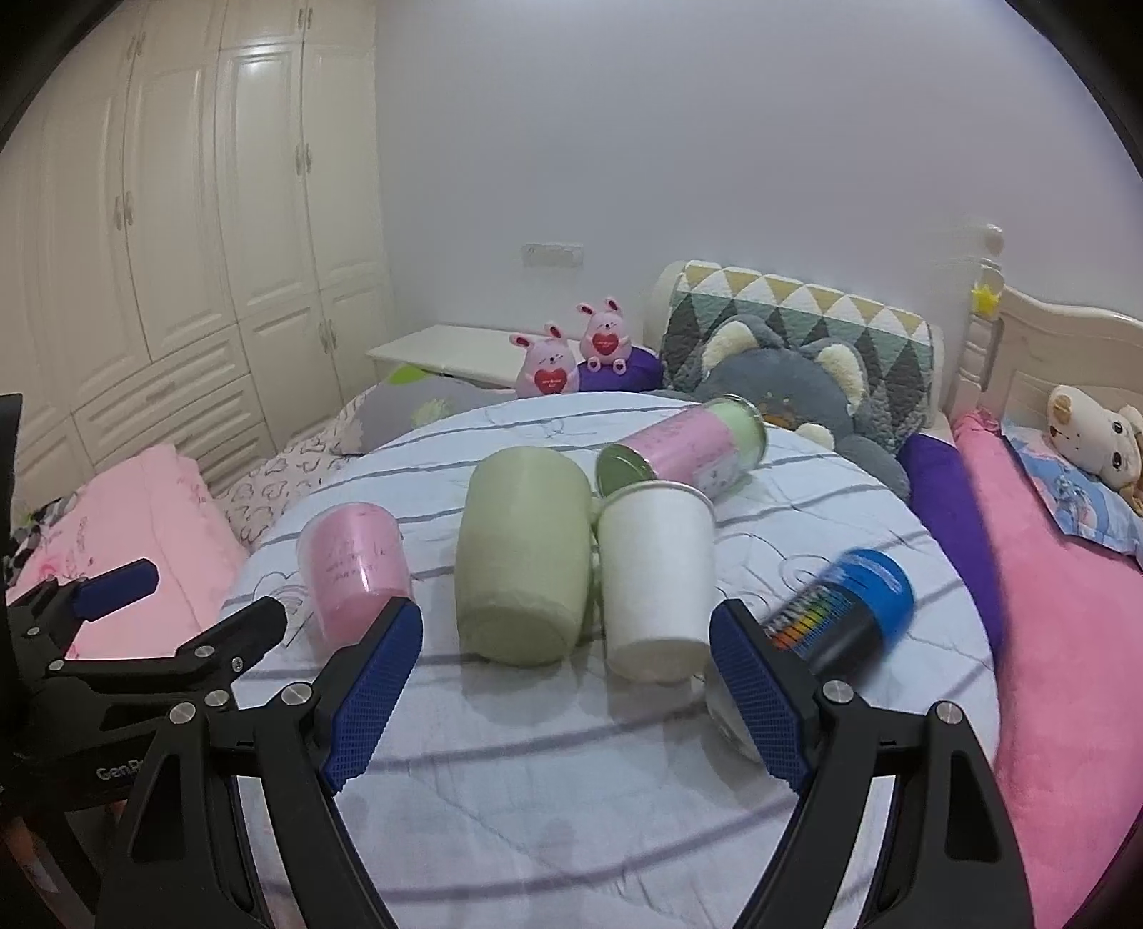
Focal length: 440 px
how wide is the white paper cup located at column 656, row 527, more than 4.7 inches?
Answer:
no
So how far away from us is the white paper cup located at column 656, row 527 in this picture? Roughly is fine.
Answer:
I'd estimate 8 inches.
